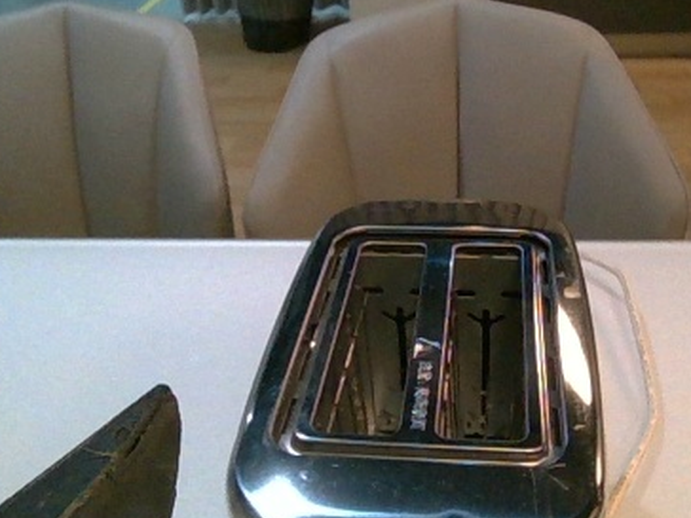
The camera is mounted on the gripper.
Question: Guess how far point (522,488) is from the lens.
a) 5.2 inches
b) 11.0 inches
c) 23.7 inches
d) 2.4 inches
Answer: b)

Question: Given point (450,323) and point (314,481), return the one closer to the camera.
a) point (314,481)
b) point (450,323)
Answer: a)

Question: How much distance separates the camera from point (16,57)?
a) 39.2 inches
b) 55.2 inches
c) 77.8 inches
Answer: a)

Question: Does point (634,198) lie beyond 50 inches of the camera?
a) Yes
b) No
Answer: b)

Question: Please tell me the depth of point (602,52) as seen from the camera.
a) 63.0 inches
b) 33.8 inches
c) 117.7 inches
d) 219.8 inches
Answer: b)

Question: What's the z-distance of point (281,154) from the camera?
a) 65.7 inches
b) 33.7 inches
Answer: b)

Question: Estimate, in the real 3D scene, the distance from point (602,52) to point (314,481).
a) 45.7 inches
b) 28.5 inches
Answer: b)

